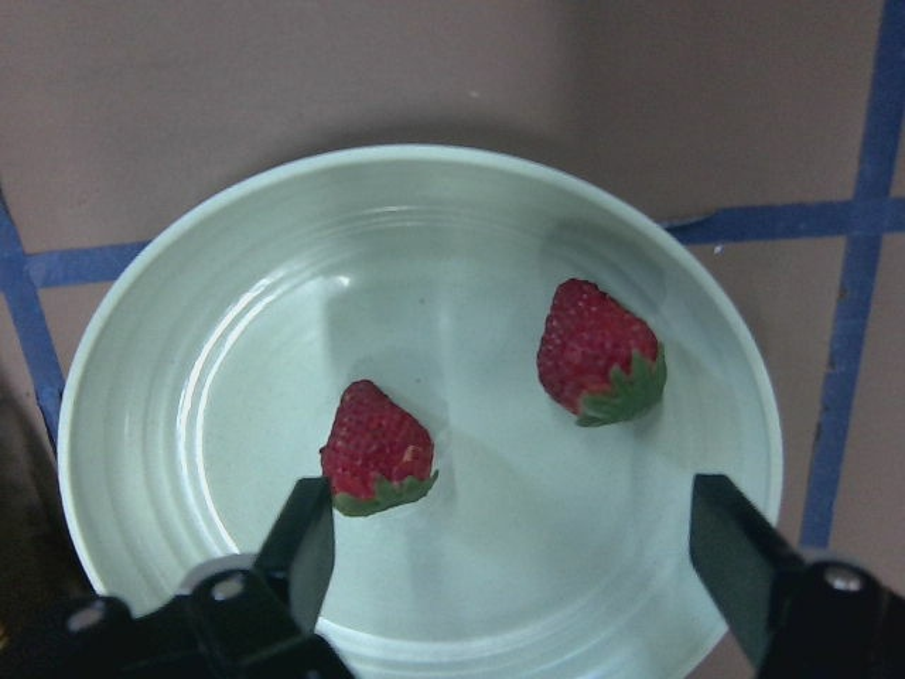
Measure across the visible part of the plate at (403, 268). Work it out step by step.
True size ≈ 18.5 cm
Opposite edges: (63, 409), (777, 413)
Size in pixels = sqrt((777 - 63)^2 + (413 - 409)^2) = 714 px
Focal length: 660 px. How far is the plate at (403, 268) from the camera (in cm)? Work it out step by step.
Distance from the camera = focal length * true size / size in pixels = 660 * 18.5 / 714 = 17.1 cm
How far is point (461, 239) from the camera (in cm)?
17.3
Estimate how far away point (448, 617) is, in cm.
21.9
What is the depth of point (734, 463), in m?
0.187
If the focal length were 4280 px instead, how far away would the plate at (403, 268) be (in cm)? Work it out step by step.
Distance from the camera = focal length * true size / size in pixels = 4280 * 18.5 / 714 = 110.9 cm
